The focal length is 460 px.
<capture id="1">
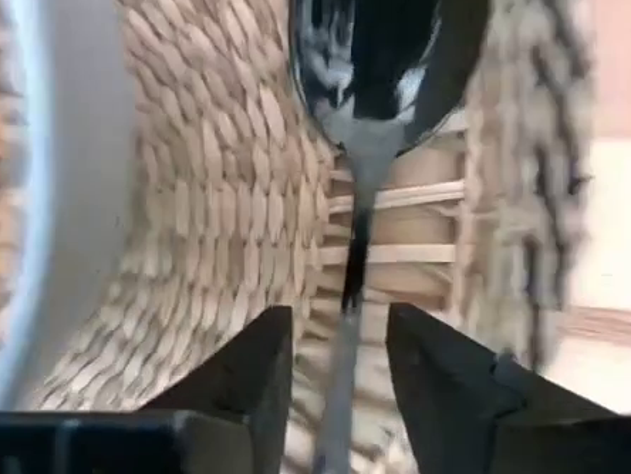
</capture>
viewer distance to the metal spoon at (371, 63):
11.2 cm
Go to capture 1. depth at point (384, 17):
11.0 cm
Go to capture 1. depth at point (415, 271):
11.9 cm
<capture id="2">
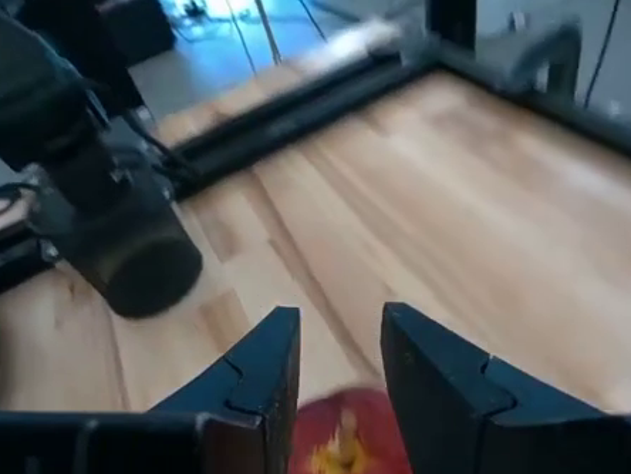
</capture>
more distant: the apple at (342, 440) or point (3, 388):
point (3, 388)
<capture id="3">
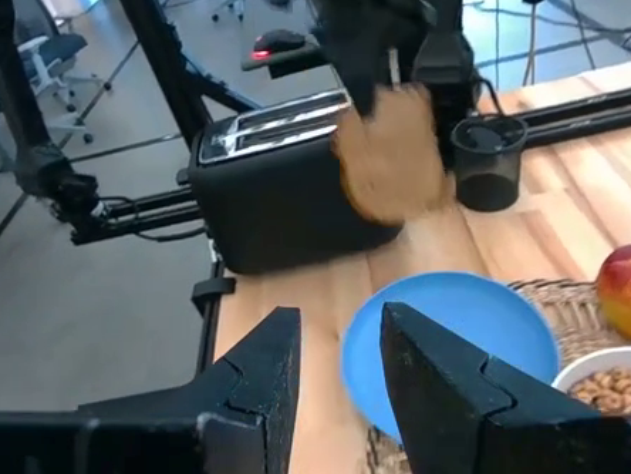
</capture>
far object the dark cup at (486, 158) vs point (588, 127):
point (588, 127)
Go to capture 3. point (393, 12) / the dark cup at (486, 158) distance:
27.6 cm
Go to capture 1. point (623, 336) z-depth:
11.9 cm
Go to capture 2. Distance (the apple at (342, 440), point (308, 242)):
20.7 cm
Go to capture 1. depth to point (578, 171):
11.3 cm
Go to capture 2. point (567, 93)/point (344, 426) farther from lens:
point (567, 93)
